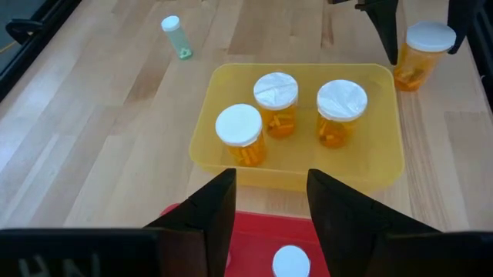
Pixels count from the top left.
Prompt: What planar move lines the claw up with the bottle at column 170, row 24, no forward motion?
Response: The planar move that aligns the end effector with the bottle at column 170, row 24 is 12.2 cm left and 9.2 cm up.

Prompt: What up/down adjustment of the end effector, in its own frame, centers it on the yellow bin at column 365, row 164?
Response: In the gripper's frame, the vertical correction needed to align with the yellow bin at column 365, row 164 is 6.0 cm down.

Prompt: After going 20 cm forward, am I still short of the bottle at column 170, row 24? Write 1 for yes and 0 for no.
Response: 1

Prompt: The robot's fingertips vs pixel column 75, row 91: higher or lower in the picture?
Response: The robot's fingertips are lower in the picture.

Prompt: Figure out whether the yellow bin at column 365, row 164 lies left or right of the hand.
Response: Horizontally, the yellow bin is offset from the gripper to the right.

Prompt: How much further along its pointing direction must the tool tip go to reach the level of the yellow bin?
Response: The remaining forward travel before the fingers are even with the yellow bin is 14.9 cm.

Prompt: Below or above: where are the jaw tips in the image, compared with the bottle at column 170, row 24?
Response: In the image, the jaw tips are below the bottle at column 170, row 24.

